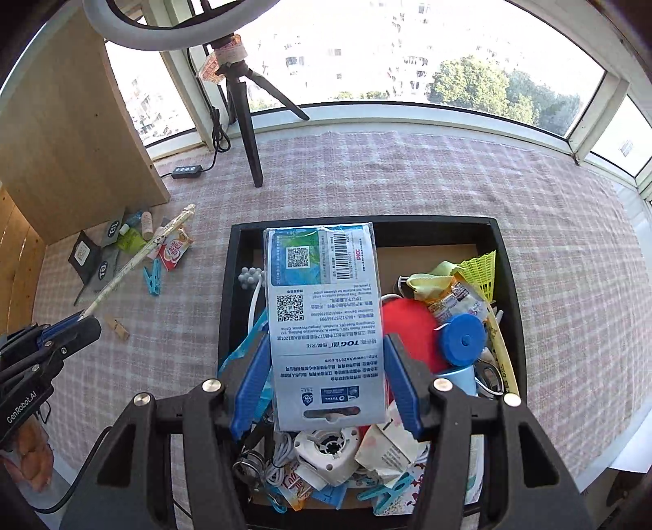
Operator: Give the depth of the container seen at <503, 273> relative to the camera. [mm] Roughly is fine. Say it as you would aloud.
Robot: Two hundred twenty-seven millimetres
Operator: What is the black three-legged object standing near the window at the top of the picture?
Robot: A tripod
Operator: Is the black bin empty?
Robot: No, the black bin is full of assorted items.
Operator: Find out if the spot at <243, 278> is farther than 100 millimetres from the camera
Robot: Yes
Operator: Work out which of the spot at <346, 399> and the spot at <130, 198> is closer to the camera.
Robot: The spot at <346, 399>
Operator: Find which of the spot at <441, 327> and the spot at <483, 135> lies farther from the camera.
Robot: The spot at <483, 135>
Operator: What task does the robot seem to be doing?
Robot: Sorting items with a black bin
